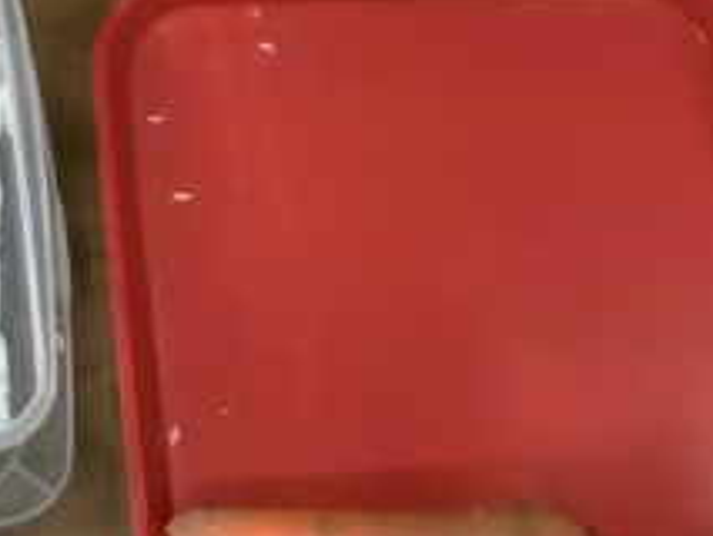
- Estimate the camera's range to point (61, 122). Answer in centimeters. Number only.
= 42.6
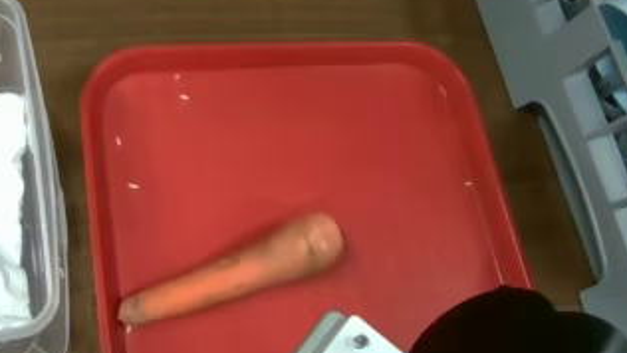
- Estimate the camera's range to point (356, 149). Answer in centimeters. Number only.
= 48.3
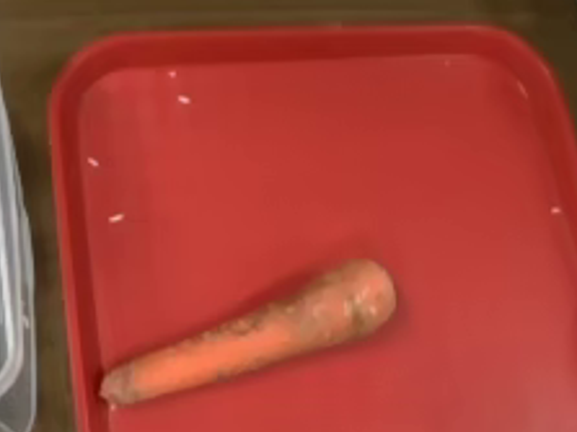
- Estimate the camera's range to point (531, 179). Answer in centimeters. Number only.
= 49.6
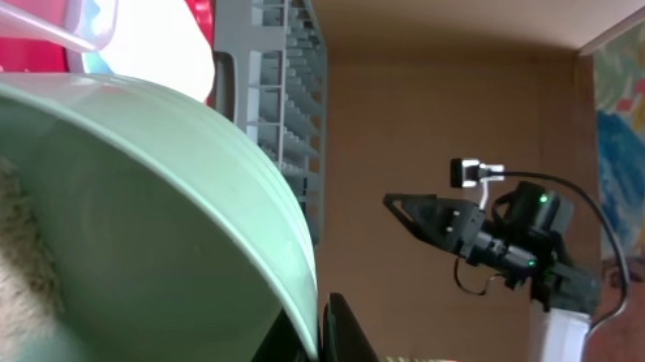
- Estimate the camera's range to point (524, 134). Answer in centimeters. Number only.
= 100.3
